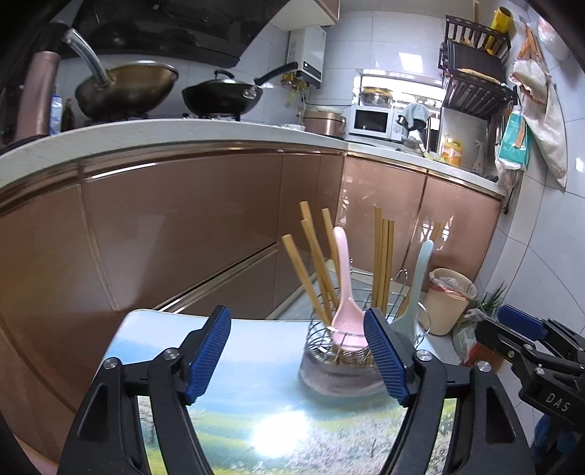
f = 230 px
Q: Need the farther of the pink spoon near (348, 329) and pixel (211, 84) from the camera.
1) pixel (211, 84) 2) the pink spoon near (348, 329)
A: 1) pixel (211, 84)
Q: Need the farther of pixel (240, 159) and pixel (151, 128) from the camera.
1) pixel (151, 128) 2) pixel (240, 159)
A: 2) pixel (240, 159)
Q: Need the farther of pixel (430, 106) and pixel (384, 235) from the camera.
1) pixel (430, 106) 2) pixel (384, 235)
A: 1) pixel (430, 106)
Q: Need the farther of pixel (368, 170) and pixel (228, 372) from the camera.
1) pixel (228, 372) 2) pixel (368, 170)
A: 2) pixel (368, 170)
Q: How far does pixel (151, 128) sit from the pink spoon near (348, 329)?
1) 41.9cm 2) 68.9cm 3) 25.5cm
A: 1) 41.9cm
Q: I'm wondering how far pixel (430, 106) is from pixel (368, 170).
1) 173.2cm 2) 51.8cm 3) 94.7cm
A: 3) 94.7cm
